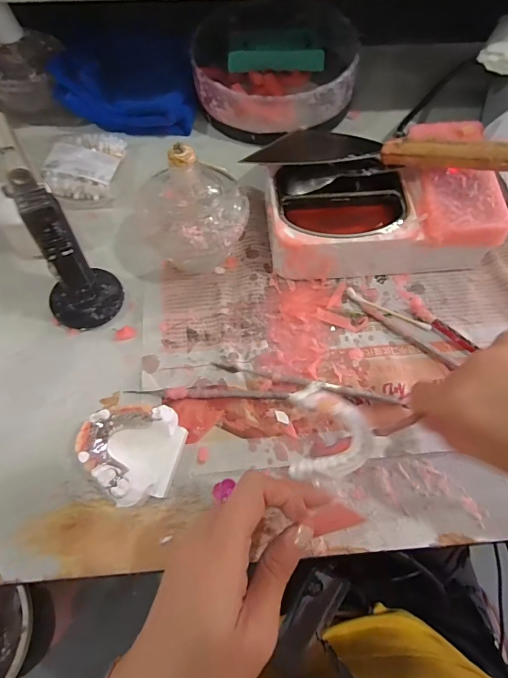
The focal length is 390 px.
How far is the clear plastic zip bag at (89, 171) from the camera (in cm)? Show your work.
Edge pixels: (43, 162), (121, 162)
Physical span parallel to the image plane: about 7.8 cm
Span in pixels = 121 - 43 = 78 px
Depth = focal length * physical span / span in pixels = 390 * 7.8 / 78 = 39.0 cm
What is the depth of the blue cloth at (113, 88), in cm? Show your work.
Edge pixels: (52, 82), (193, 83)
Physical span parallel to the image plane: about 14.7 cm
Span in pixels = sqrt((193 - 52)^2 + (83 - 82)^2) = 141 px
Depth = focal length * physical span / span in pixels = 390 * 14.7 / 141 = 40.7 cm
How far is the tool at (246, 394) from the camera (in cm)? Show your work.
Edge pixels: (121, 392), (397, 398)
Physical span parallel to the image plane: about 21.9 cm
Span in pixels = sqrt((397 - 121)^2 + (398 - 392)^2) = 276 px
Depth = focal length * physical span / span in pixels = 390 * 21.9 / 276 = 30.9 cm
